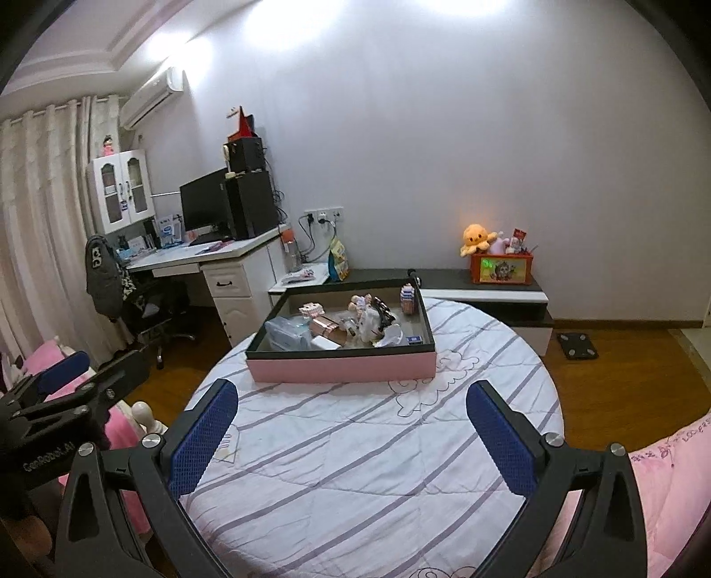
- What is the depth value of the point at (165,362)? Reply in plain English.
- 169.5 cm from the camera.
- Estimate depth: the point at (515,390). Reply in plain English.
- Close to 31.0 cm.
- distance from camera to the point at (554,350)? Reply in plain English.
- It's roughly 127.0 cm from the lens.
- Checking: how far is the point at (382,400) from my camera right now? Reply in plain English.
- Its depth is about 34.9 cm.
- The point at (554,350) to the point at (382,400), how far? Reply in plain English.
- About 148.5 cm.
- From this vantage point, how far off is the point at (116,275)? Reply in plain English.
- Close to 131.6 cm.
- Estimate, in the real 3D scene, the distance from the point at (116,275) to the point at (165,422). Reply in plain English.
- Around 100.1 cm, point to point.
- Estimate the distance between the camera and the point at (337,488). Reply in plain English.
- Somewhere near 23.7 cm.
